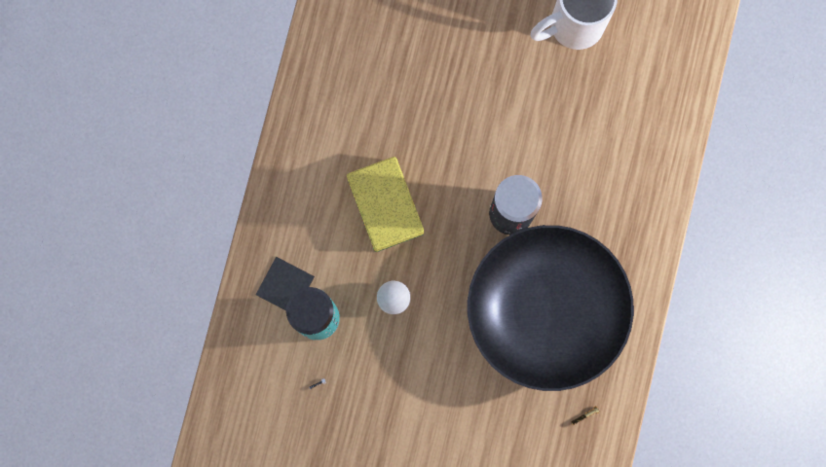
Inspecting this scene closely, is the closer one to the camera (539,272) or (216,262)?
(539,272)

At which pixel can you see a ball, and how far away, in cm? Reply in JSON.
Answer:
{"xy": [394, 297], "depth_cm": 172.2}

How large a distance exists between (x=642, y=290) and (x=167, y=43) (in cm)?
126.4

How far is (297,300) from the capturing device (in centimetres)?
162.7

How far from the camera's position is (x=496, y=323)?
174.7cm

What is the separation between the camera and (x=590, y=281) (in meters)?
1.753

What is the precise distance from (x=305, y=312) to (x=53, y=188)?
119.0 centimetres

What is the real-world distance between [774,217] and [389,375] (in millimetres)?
1161

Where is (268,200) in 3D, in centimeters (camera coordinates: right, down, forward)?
(-17.5, -3.9, 177.6)

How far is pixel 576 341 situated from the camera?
1.750 m

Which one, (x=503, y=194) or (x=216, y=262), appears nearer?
(x=503, y=194)

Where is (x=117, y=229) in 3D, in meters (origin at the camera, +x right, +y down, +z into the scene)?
(-0.536, -0.008, 2.665)

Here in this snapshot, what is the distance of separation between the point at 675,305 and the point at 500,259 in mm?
985

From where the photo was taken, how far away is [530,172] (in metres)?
1.780

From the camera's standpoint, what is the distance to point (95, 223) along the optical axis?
8.748ft

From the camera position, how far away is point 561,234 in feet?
5.686

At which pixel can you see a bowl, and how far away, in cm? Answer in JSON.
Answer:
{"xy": [550, 307], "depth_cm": 175.6}

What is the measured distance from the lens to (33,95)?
269.5 centimetres

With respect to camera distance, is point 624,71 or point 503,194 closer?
point 503,194
